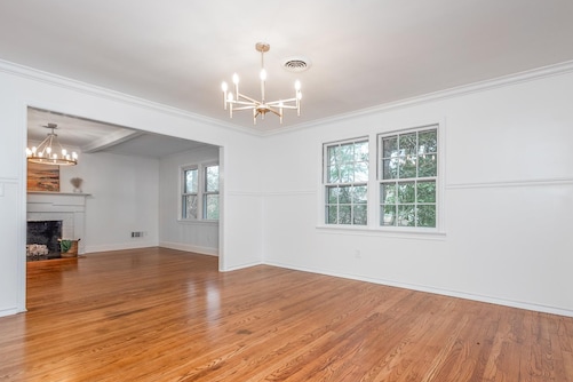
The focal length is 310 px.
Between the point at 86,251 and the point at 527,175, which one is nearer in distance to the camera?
the point at 527,175

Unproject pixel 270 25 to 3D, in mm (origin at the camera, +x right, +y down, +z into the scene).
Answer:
(-127, -1318, 2579)

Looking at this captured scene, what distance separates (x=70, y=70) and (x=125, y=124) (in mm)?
875

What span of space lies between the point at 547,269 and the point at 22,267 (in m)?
5.52

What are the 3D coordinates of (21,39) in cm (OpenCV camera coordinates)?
(-234, -133, 285)

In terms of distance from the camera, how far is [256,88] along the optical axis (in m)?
3.84

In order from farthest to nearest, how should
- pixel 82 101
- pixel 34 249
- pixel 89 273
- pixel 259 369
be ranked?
pixel 34 249 → pixel 89 273 → pixel 82 101 → pixel 259 369

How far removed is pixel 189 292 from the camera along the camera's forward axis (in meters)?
4.00

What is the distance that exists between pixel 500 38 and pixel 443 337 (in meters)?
2.63

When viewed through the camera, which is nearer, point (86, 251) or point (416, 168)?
point (416, 168)

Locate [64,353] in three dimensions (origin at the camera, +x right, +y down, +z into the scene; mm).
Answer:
(-1642, 1211, 2269)

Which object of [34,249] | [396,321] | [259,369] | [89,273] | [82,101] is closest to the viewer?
[259,369]

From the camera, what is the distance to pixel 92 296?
149 inches

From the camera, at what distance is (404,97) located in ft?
13.8

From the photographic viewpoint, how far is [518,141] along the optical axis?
3.47 metres

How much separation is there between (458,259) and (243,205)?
139 inches

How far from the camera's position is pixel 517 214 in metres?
3.41

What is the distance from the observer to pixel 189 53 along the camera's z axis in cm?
303

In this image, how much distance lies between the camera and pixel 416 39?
9.18 ft

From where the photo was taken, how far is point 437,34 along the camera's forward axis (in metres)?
2.73

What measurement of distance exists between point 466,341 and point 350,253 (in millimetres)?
2334

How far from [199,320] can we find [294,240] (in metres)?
2.76

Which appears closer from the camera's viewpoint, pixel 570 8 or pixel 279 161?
pixel 570 8
